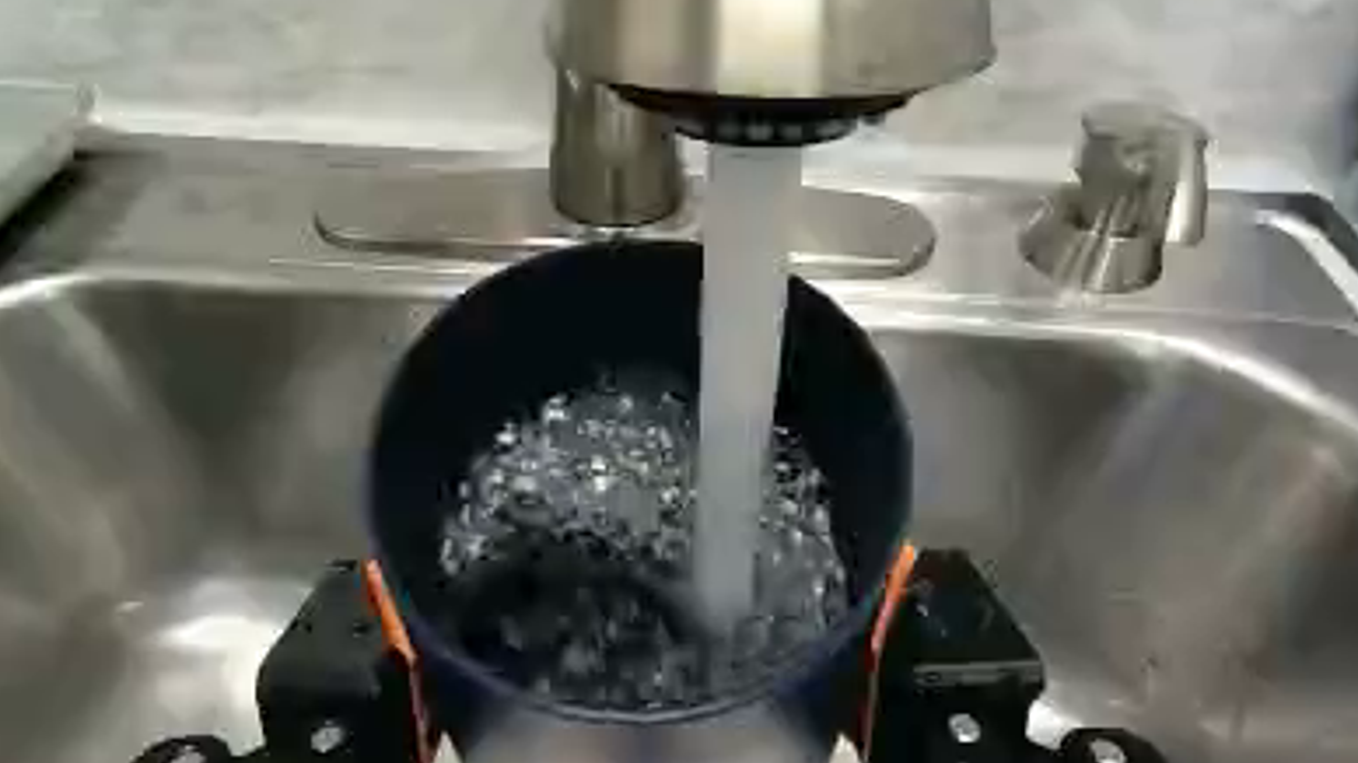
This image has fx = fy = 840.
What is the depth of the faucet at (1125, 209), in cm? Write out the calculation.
True size ≈ 7.0 cm
Endpoints: (1085, 287), (1175, 113)
Size in the image = √((1175 - 1085)² + (287 - 113)²) = 196 px
Depth = focal length · true size / size in the image = 840 · 7.0 / 196 = 30.0 cm
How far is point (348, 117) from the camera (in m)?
0.42
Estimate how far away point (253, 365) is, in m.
0.36
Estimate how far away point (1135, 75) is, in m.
0.37
